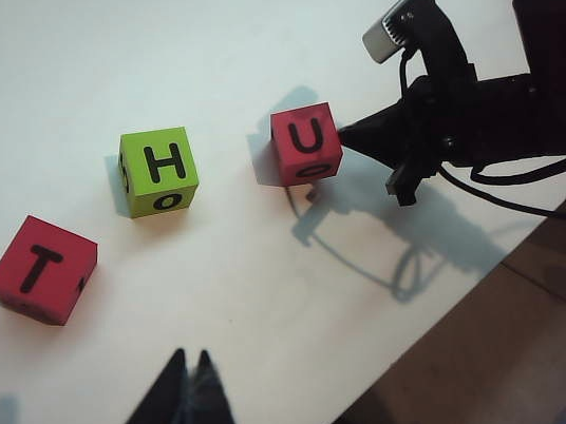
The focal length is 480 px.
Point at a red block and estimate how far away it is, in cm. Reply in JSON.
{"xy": [43, 270], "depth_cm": 31.0}
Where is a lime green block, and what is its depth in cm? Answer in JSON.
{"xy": [158, 173], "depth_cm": 35.9}
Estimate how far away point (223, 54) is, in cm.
48.6
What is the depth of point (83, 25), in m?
0.456
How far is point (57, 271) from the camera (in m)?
0.312
